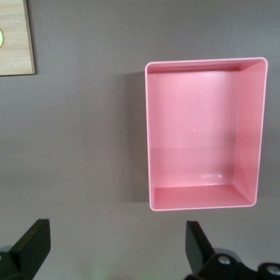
Q: Could you tell me how far apart the spot at pixel <42, 129> and the bin at <256, 128> really are? Measure in inches. Return JSON.
A: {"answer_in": 19.7}
Q: In this picture, how far from the camera is the bin at <256, 128>? Measure in inches. Return JSON.
A: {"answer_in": 19.7}
Q: If I drew a straight line from the spot at pixel <175, 118> to the board at <3, 56>, how long would it be? Measure in inches. Return JSON.
A: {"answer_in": 16.9}
